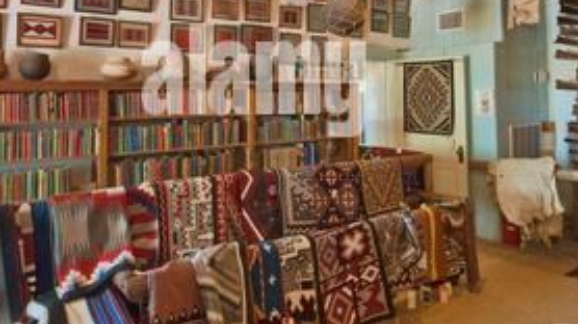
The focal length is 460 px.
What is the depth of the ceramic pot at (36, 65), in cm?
307.0
